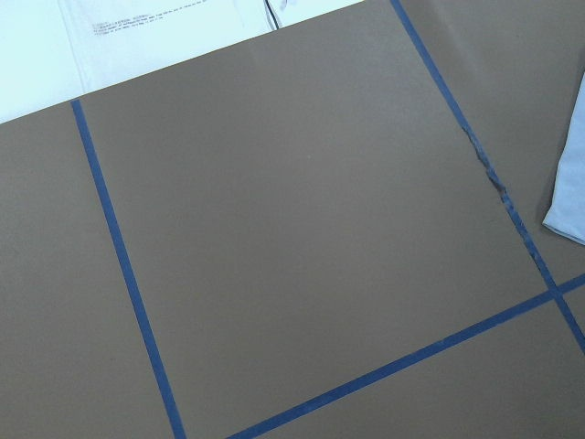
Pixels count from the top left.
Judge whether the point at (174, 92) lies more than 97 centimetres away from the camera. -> No
